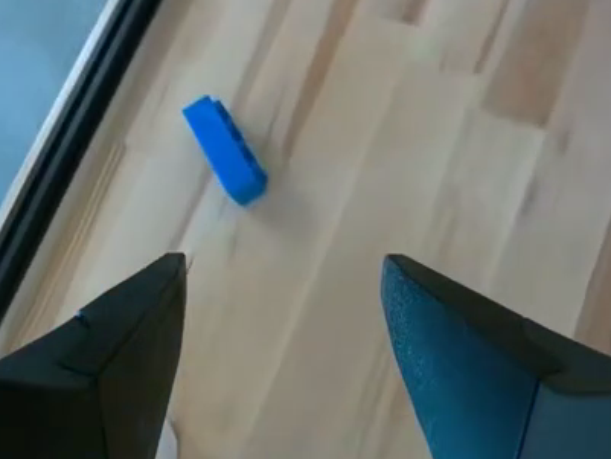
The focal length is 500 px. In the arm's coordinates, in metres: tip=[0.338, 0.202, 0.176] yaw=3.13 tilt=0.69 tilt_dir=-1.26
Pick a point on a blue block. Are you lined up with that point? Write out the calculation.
Blue block: pixel (224, 151)
Going straight down, the gripper lands at: (349, 321)
Error right in the image ≈ -0.064 m
Error up in the image ≈ 0.096 m
Image right, in the arm's axes = (cos(yaw), sin(yaw)) = (cos(3.13), sin(3.13)) = (-1.000, 0.012)
Image up, in the arm's axes = (-sin(yaw), cos(yaw)) = (-0.012, -1.000)
Move = error right × image right + error up × image up = -0.064 × (-1.000, 0.012) + 0.096 × (-0.012, -1.000) = (0.063, -0.097) m
Goal = tip + move = (0.338, 0.202) + (0.063, -0.097) = (0.401, 0.105) m
Length of the move = √(0.063² + (-0.097)²) = 0.116 m
Lined up (within 0.02 m)? 0.116 ≥ 0.02, so no
